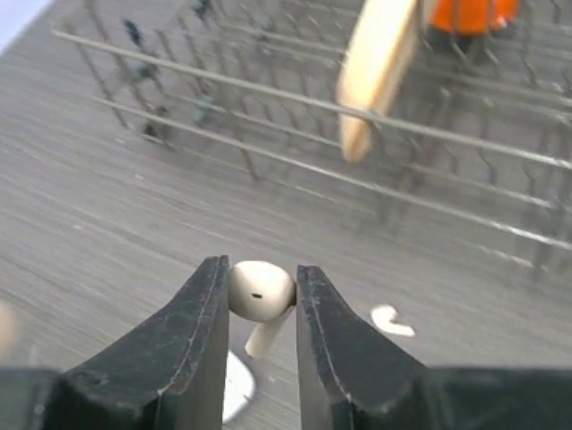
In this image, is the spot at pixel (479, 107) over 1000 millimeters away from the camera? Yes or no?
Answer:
No.
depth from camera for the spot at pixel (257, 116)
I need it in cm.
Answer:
Its depth is about 55.6 centimeters.
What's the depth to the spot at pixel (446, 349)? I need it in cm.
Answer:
I'd say 40.9 centimeters.
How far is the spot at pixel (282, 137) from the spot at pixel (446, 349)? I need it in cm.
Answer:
About 23.9 centimeters apart.
